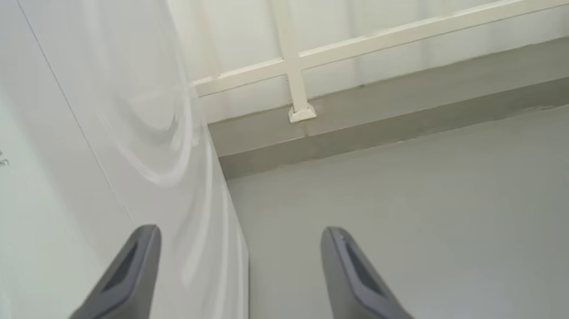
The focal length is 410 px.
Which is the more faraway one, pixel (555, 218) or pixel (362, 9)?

That's pixel (362, 9).

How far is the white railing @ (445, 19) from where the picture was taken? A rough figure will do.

Around 37 inches.

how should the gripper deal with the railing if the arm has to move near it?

Treat it as a fixed obstacle and keep the fingers clear of it rather than pulling on it.

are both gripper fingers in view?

Yes, both are visible.

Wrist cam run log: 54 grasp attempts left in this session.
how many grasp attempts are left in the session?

There are 54 grasp attempts left.

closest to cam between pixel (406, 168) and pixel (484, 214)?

Pixel (484, 214) is closer.

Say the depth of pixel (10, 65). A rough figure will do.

I'd say 7 inches.

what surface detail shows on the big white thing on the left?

It has smooth curved ridges and a thin dark line running down it.

